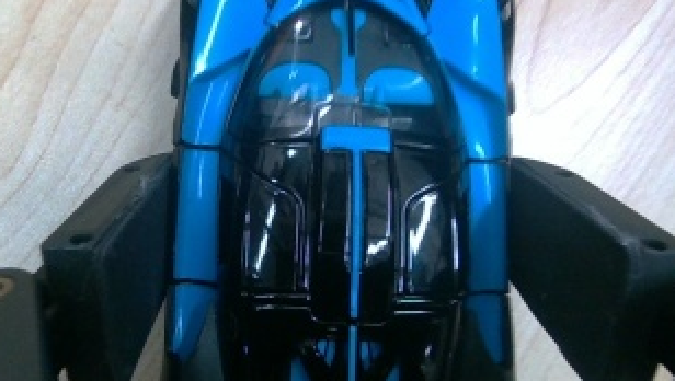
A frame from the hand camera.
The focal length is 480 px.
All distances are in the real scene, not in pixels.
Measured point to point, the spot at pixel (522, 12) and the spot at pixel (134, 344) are 117 mm apart.
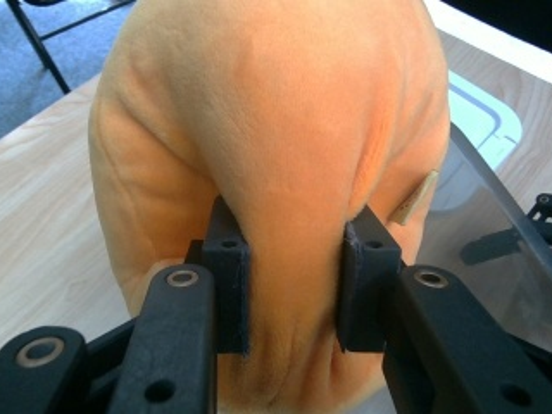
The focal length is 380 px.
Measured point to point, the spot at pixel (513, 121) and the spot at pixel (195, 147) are 392 mm apart.
